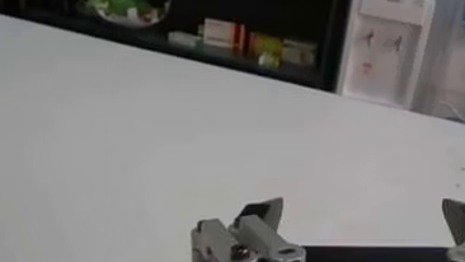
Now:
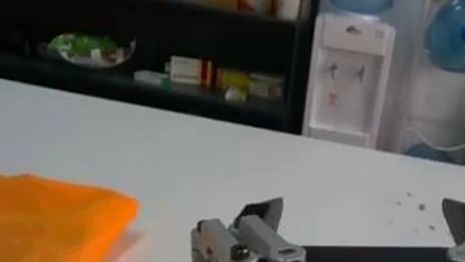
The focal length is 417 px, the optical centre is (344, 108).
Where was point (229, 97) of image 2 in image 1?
[262, 62]
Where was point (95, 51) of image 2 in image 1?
[132, 10]
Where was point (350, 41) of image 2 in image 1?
[388, 9]
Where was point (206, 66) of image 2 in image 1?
[239, 30]
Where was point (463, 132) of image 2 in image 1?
out of view
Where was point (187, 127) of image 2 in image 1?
[241, 84]
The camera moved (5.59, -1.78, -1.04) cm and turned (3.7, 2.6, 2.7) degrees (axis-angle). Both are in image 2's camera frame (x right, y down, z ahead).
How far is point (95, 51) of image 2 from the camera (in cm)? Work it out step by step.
Same point in image 1: (132, 10)
Lens distortion: small
Without the rotation = (132, 10) rotated by (-3.7, -2.6, -2.7) degrees = (107, 47)
Disparity in x = 107 - 95 = 12 px
Pixels from centre = 107 - 344 = -237 px
Depth = (focal length * move right - pixels from centre * move ahead) / disparity = (417 * 5.59 - (-237) * (-1.04)) / 12 = (2331.03 - 246.48) / 12 = 2084.55 / 12 = 173.7 cm
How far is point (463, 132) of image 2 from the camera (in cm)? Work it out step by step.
Same point in image 1: out of view, so can't triangulate
Depth by eye ~ 200.0 cm
